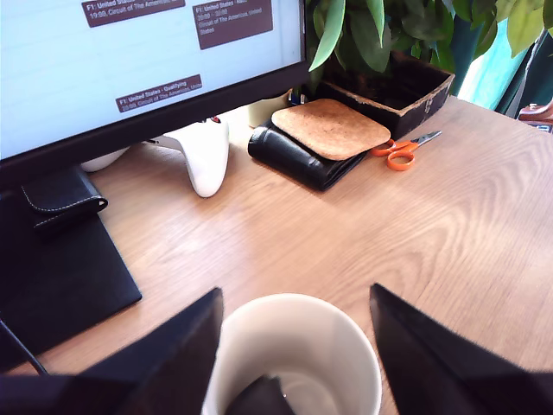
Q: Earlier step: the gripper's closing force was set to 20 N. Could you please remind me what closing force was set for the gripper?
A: The gripper's closing force was set to 20 N.
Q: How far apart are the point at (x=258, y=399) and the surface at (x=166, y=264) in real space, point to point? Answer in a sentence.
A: The surface at (x=166, y=264) lies at a distance from the point at (x=258, y=399) of about 15.9 cm.
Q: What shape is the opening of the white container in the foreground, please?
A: Round
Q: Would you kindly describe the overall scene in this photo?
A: The photo looks down at a wooden desk with a monitor showing calendar-style entries, a white game controller, a black case with a brown pad on it, and orange-handled scissors. Green leaves rise behind a dark box at the back. In the foreground, a white cup-like container sits between the dark gripper fingers.
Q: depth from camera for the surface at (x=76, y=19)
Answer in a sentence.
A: The range from the camera to the surface at (x=76, y=19) is 22.6 cm.
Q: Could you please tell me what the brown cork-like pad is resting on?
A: A black case-like object
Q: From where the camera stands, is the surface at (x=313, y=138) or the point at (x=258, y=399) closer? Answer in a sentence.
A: Of the surface at (x=313, y=138) and the point at (x=258, y=399), the camera is closer to the point at (x=258, y=399).
